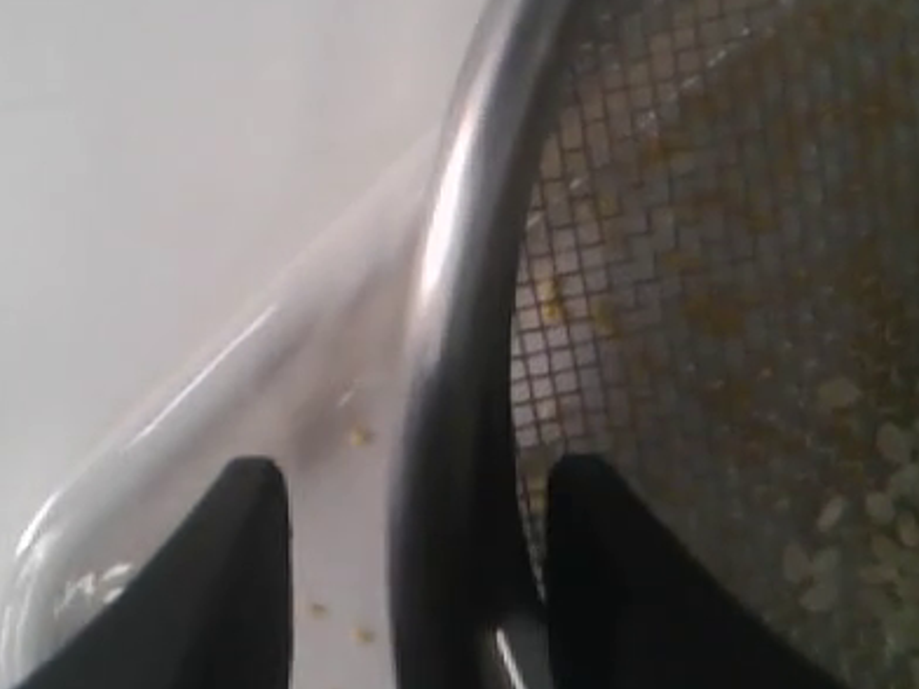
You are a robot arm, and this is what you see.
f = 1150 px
(1) With 54 millimeters more along my pointing direction, would I still be short of the sieve at x=802, y=127?
Solution: no
(2) Check the wrist cam and decide if the hand goes up or down to aim at the sieve at x=802, y=127.
Solution: up
(3) quick check: the sieve at x=802, y=127 left or right of the tool tip
Solution: right
